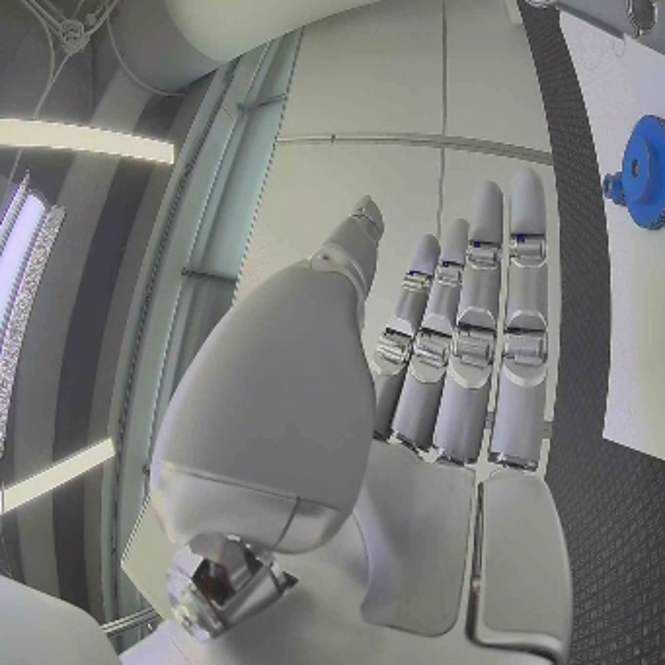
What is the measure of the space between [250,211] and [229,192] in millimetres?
278

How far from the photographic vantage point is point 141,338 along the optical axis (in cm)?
156.7

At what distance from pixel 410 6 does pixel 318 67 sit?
0.680 m

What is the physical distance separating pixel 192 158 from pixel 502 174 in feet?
6.216

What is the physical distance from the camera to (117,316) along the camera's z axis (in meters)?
1.496

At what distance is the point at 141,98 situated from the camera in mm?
1449

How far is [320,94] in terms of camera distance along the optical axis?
1.253 metres

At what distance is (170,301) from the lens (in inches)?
66.64

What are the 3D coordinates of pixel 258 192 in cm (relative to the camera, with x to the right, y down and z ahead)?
(-47.7, -70.6, 153.7)

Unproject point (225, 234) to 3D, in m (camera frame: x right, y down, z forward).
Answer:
(-0.722, -0.507, 1.627)

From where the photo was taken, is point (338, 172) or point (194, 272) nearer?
point (338, 172)

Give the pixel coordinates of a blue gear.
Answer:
(650,170)

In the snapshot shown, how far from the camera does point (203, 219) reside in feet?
5.603

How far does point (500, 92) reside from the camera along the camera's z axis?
885 mm

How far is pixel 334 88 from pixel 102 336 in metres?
2.097

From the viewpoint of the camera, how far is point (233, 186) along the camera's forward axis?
1.638m

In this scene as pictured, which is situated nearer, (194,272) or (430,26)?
(430,26)
